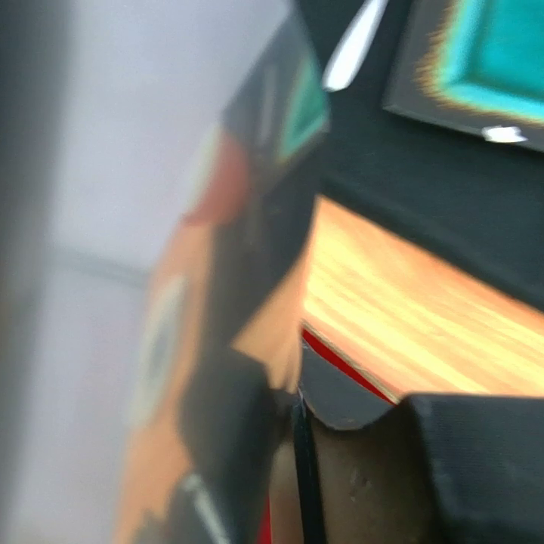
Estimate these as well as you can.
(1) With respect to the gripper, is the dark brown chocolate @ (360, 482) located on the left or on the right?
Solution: right
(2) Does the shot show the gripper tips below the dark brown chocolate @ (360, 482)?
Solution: no
